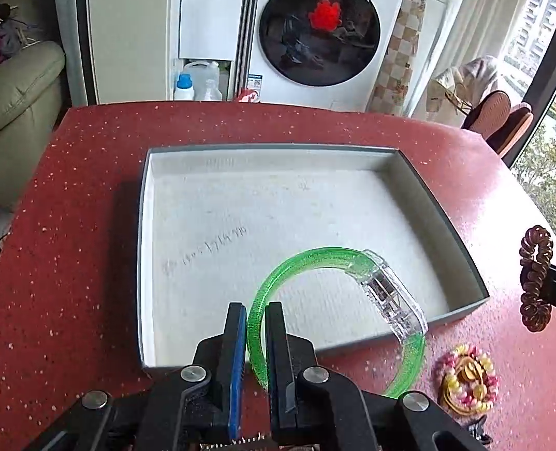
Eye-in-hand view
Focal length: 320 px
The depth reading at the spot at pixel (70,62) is 788 mm.
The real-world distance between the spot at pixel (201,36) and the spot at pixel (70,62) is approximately 524 mm.
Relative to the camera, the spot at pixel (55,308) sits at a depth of 203 mm.
